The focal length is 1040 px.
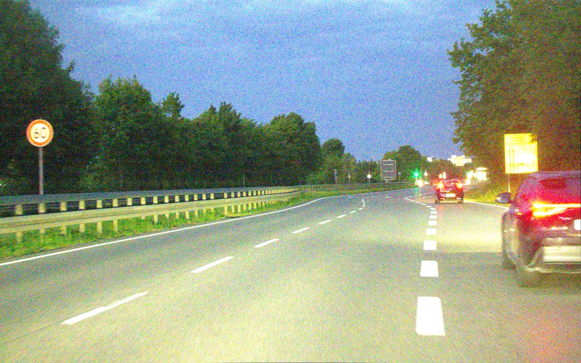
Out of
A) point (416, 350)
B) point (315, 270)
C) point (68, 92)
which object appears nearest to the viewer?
point (416, 350)

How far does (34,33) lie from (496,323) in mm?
48619

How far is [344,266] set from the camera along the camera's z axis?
57.4 feet

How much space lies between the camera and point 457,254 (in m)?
20.3

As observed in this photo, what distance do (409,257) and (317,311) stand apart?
791 centimetres

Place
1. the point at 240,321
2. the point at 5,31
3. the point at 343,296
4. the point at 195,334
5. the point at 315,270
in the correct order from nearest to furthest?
the point at 195,334 → the point at 240,321 → the point at 343,296 → the point at 315,270 → the point at 5,31

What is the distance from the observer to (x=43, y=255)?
65.0 ft

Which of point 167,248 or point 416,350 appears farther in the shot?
point 167,248

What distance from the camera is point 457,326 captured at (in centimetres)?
1052

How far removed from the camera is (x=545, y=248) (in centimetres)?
1275

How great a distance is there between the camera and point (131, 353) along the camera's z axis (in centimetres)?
892

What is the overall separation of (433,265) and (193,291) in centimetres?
555

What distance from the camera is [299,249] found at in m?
21.8

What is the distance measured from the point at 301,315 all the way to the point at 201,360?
2875 mm

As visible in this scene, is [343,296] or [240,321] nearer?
[240,321]

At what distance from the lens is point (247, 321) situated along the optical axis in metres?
10.9

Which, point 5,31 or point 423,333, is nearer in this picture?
point 423,333

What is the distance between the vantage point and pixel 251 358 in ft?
28.4

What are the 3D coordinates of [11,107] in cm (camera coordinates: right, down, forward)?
(-1535, -385, 5750)

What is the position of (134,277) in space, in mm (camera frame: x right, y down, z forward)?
(-2324, 1488, 15639)

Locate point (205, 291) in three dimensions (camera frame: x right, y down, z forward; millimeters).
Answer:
(-1096, 1489, 13683)

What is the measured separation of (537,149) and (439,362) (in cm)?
5962

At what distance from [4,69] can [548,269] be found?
45755 mm
